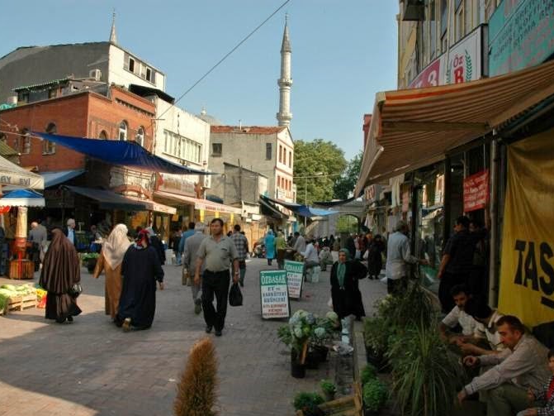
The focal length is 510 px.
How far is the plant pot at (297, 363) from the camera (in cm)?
605.9
